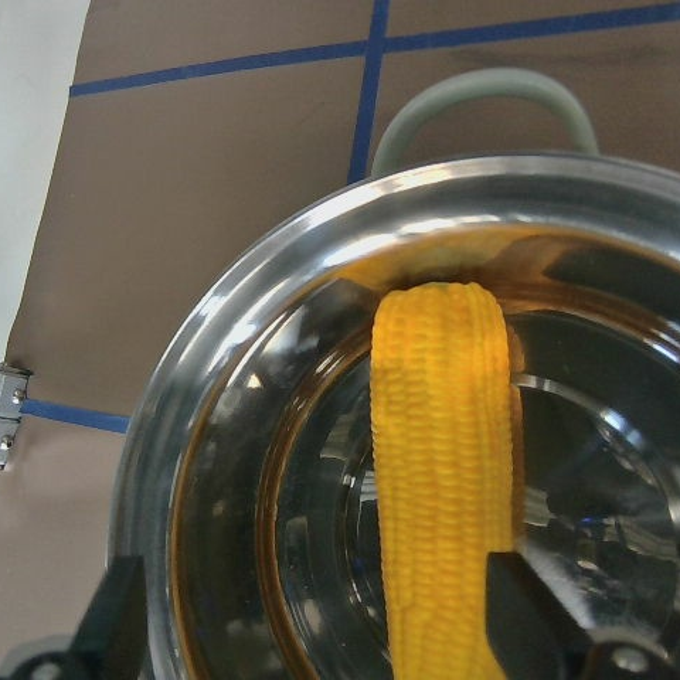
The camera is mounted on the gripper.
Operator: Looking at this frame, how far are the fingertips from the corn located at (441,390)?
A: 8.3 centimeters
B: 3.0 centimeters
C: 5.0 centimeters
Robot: A: 8.3 centimeters
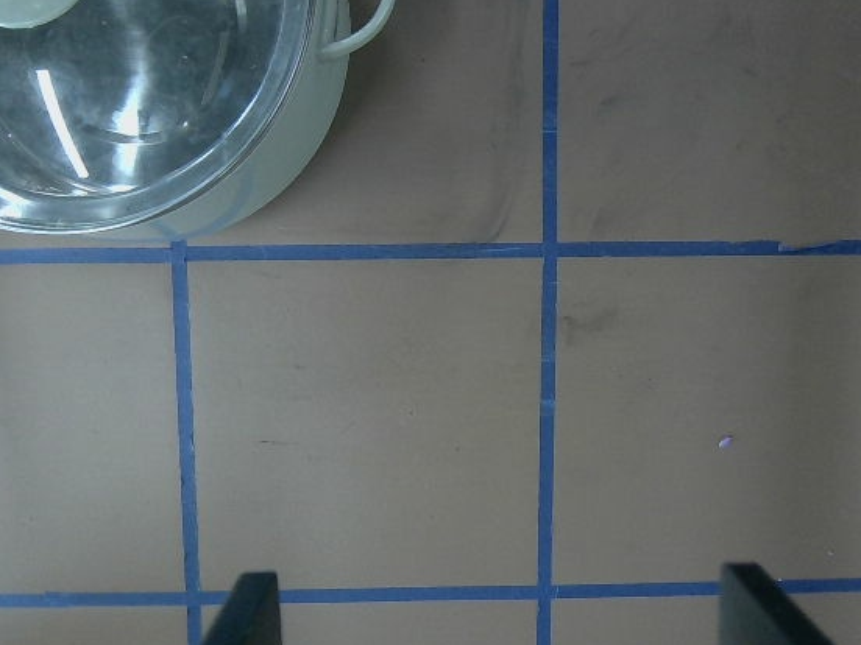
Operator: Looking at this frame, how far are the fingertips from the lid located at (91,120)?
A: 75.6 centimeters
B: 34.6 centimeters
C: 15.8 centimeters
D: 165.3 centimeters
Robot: B: 34.6 centimeters
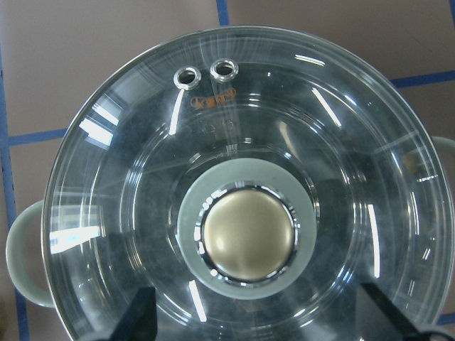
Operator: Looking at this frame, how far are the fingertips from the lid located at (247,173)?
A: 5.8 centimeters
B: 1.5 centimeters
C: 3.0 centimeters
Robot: A: 5.8 centimeters
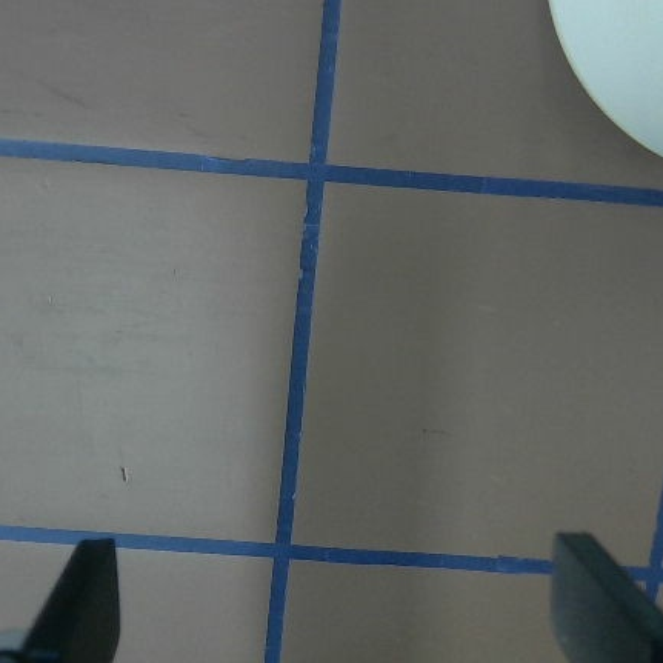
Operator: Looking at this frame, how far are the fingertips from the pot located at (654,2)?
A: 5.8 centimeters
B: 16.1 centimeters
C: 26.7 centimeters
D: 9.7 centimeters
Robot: C: 26.7 centimeters
